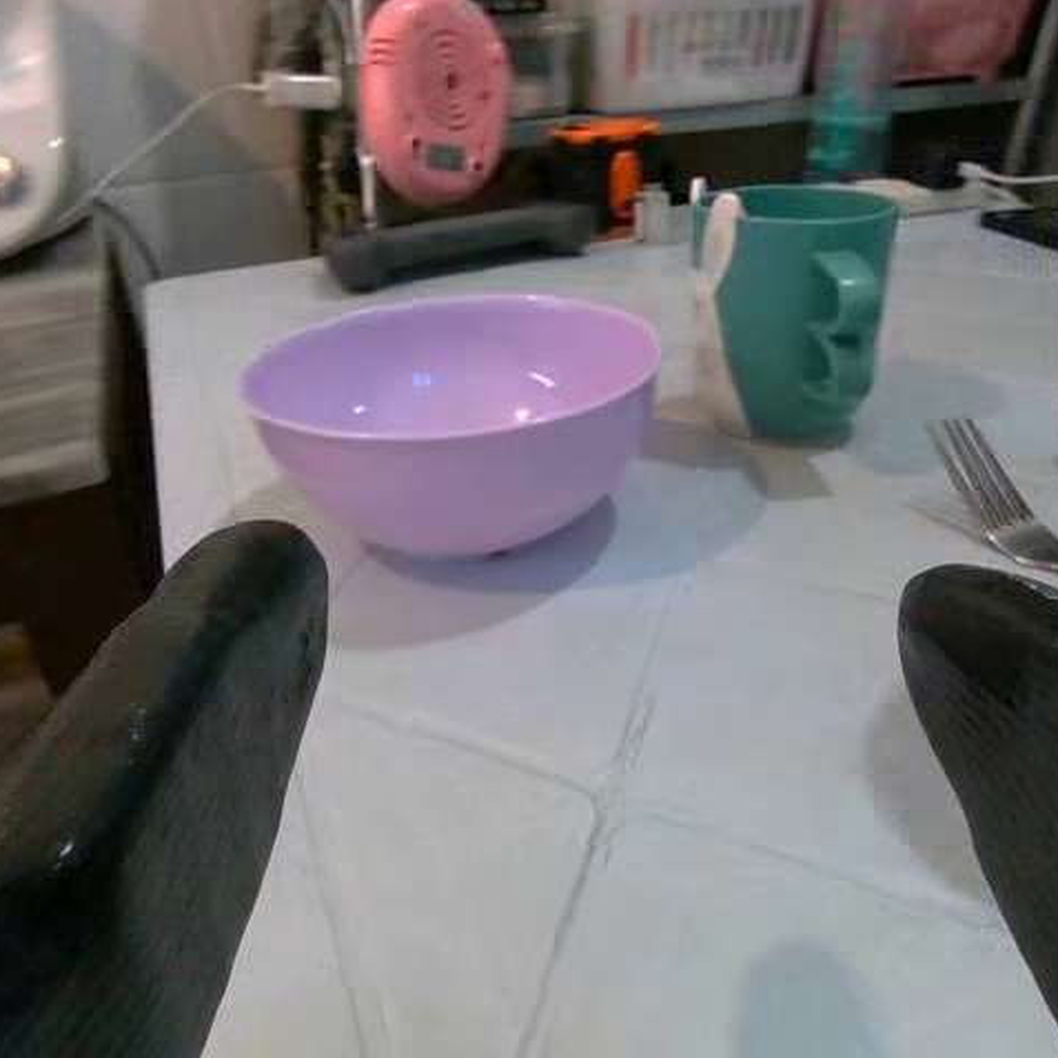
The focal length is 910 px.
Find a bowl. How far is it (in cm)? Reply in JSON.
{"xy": [453, 442], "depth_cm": 24.5}
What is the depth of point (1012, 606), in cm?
8.4
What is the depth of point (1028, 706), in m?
0.077
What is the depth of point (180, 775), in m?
0.063
